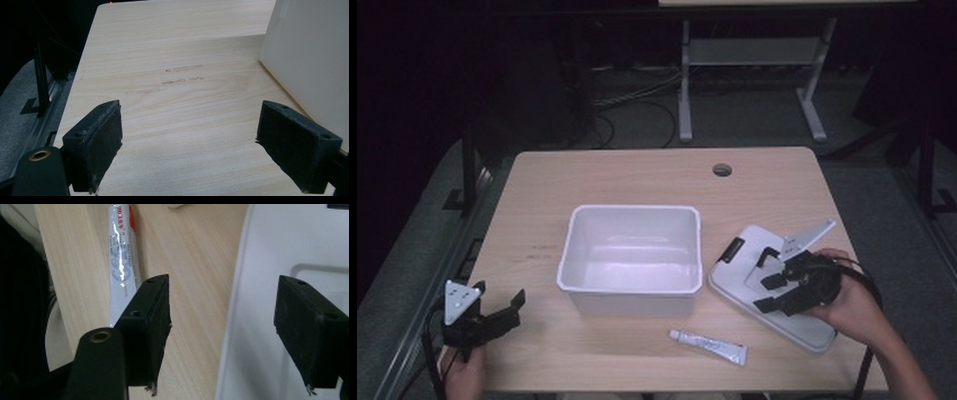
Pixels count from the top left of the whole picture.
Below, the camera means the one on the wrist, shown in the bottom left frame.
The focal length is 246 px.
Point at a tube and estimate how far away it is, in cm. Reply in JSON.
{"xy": [120, 246], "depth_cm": 20.5}
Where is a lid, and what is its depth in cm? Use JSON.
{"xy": [308, 236], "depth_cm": 16.7}
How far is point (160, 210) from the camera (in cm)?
23.1
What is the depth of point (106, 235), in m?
0.235
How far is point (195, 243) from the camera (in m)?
0.213
